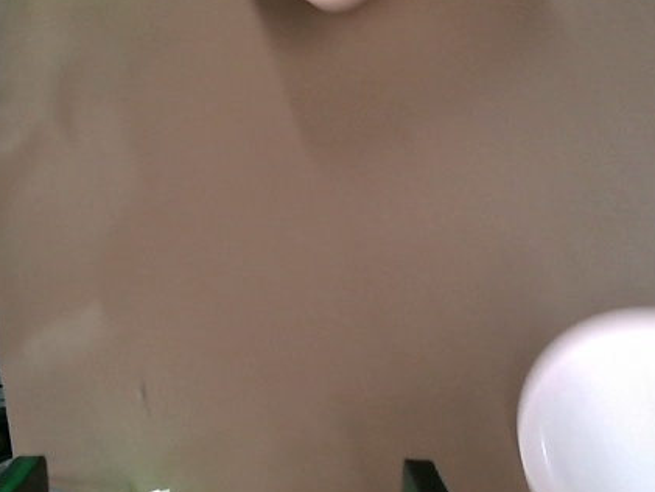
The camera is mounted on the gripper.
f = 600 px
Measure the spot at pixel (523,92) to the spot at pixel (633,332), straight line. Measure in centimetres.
about 21.8cm

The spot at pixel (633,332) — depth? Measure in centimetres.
about 47.4cm

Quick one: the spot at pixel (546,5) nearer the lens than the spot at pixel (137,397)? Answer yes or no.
yes

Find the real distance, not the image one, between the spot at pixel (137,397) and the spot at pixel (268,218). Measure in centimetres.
about 26.6cm

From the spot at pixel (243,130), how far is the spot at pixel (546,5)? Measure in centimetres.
about 32.2cm

